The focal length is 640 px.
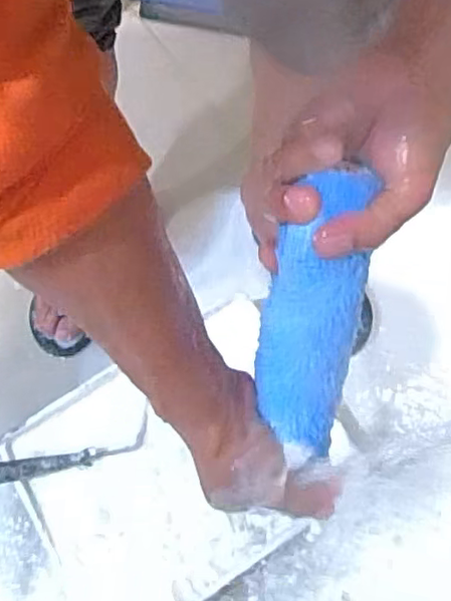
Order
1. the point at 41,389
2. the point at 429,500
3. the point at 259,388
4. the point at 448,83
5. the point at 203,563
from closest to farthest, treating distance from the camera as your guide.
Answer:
the point at 448,83 → the point at 259,388 → the point at 203,563 → the point at 429,500 → the point at 41,389

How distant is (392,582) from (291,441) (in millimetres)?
440

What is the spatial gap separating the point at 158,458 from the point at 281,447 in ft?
1.284

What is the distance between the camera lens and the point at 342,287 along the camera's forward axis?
357 mm

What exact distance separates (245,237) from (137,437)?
32.9cm

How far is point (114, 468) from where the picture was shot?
0.763m

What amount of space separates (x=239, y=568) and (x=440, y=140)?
54.1 centimetres

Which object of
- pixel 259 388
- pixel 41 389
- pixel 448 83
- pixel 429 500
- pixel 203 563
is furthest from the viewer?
pixel 41 389

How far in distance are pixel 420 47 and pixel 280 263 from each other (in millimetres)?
134

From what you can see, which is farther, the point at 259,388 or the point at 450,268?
the point at 450,268

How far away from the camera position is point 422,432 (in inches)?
32.35

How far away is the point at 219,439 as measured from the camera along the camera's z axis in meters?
0.375

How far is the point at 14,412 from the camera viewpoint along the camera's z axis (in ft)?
2.844

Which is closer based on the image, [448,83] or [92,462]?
[448,83]

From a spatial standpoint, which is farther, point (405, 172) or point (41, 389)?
point (41, 389)

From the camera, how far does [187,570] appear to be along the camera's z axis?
70.4 centimetres

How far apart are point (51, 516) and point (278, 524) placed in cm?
26.8

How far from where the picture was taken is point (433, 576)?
735 millimetres

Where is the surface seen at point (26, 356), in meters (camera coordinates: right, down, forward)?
(-0.279, 0.079, 0.897)

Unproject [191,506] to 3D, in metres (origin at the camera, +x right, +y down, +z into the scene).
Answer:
(-0.039, 0.239, 0.733)

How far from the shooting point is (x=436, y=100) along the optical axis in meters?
0.331

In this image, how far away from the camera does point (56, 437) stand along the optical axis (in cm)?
77.5

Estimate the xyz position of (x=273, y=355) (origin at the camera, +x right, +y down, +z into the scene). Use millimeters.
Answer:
(29, 33, 381)
